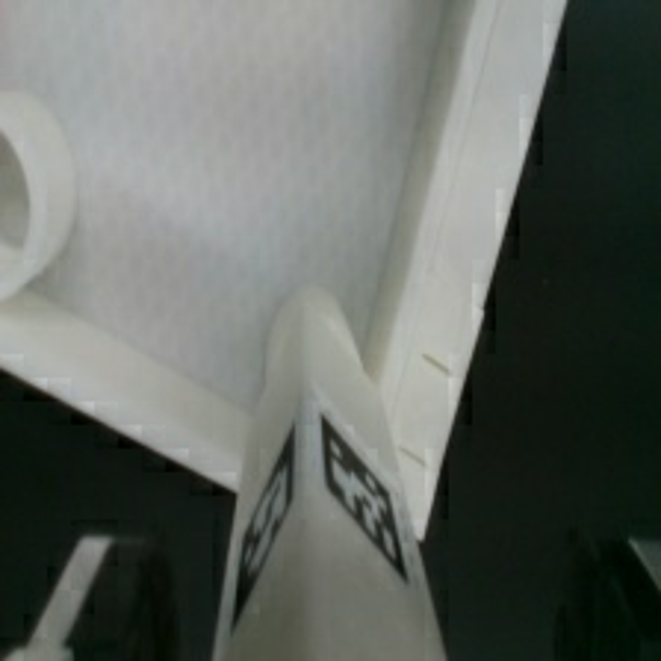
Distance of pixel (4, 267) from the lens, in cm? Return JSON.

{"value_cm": 14.6}

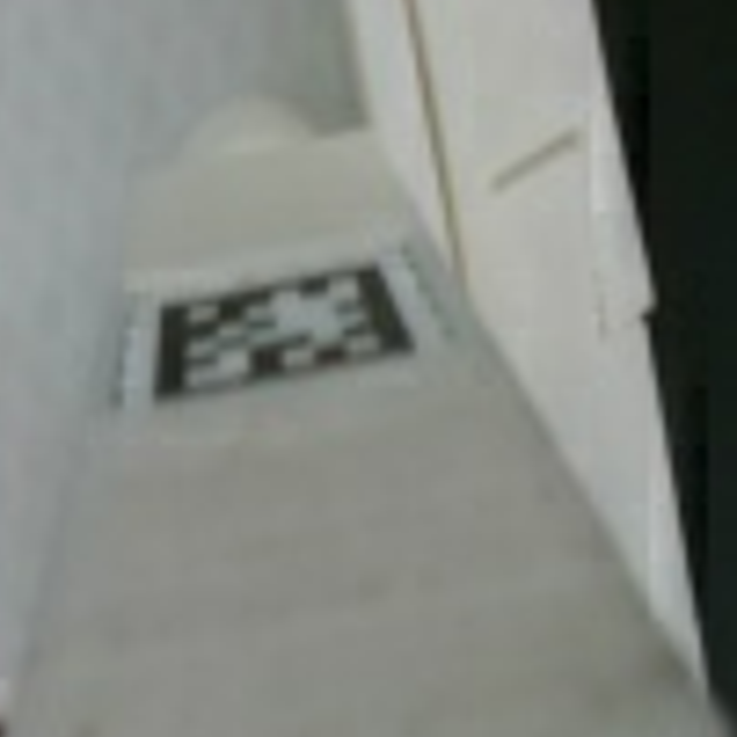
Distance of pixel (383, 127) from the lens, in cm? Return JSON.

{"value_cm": 14.3}

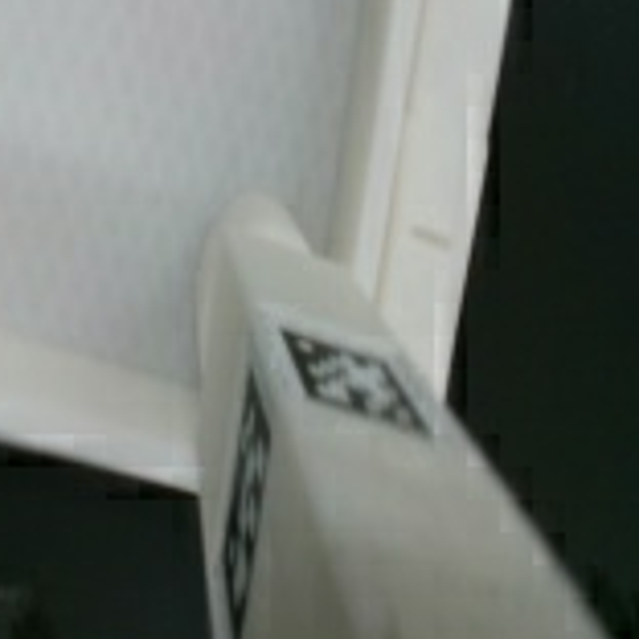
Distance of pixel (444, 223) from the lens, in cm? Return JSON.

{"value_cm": 16.5}

